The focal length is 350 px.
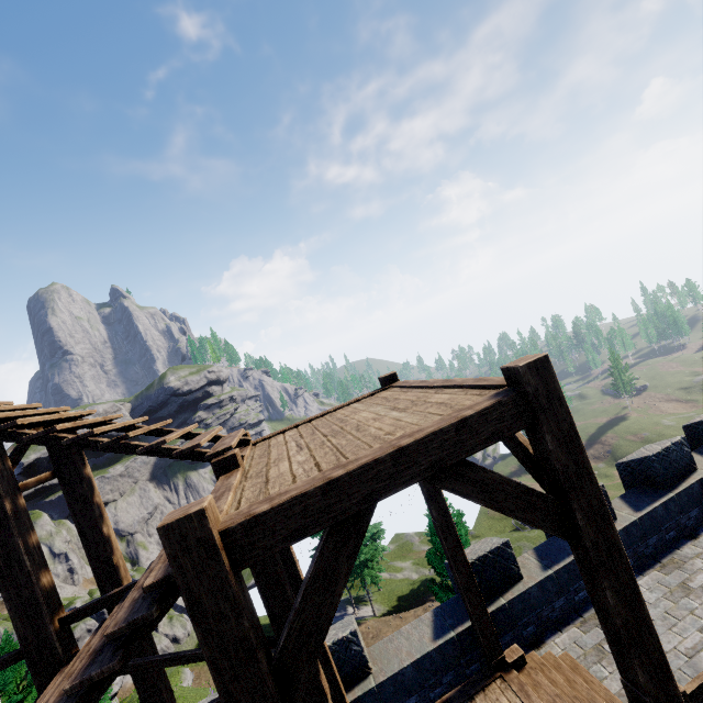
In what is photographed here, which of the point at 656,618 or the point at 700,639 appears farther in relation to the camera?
the point at 656,618

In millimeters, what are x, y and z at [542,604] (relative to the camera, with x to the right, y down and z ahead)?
(4291, 5701, 7914)

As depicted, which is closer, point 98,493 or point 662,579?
point 98,493

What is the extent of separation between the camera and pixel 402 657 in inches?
290

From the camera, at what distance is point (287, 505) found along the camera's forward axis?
2512 mm

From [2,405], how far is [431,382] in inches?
231

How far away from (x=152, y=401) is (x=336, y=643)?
8388 cm

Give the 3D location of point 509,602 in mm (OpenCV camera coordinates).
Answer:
(3475, 5534, 7750)

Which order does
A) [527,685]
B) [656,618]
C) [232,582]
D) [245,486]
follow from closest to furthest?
[232,582], [245,486], [527,685], [656,618]

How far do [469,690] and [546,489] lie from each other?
5816 millimetres

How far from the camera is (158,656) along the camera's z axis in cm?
398

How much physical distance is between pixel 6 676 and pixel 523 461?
1943cm

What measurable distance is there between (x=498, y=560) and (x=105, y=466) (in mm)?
84423

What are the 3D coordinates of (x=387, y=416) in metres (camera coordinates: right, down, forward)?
(0.43, 0.79, 4.25)

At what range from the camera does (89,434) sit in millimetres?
4055

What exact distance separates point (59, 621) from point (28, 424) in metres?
2.22

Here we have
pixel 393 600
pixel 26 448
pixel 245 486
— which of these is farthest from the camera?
pixel 393 600

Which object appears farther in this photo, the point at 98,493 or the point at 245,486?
the point at 98,493

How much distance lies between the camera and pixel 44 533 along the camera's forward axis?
181 feet

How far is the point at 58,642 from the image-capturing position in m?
3.81

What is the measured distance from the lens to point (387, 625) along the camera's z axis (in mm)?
35844

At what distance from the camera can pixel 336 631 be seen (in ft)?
25.2

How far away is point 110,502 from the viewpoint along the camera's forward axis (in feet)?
219
